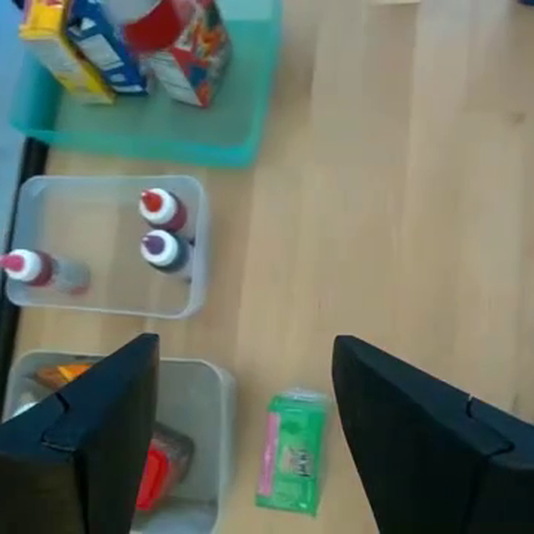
1. Please state the horizontal and vertical adjustment that aligns the gripper's axis with the small green box at (291, 450). Answer in centimetres.
right by 4.8; down by 15.9
2. How far is the small green box at (291, 450) in front of your fingers, counting only the gripper's forward direction? Answer in centimetres. Number only.
15.6
